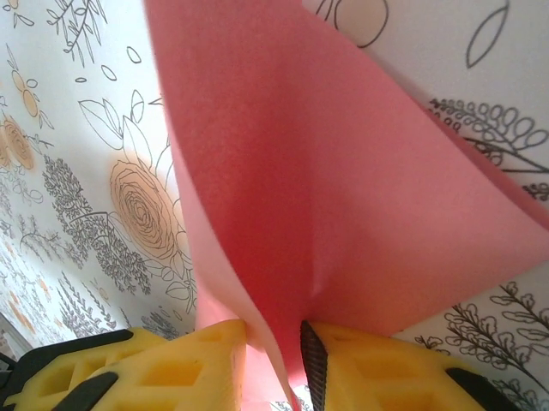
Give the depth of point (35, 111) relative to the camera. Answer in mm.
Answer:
145 millimeters
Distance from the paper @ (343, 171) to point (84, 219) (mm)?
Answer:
141 millimeters
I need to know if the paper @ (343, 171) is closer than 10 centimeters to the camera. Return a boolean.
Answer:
true
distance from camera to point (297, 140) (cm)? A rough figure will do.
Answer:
7 centimeters
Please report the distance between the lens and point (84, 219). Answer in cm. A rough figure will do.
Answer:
16 centimeters
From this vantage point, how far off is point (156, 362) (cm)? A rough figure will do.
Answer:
7 centimeters
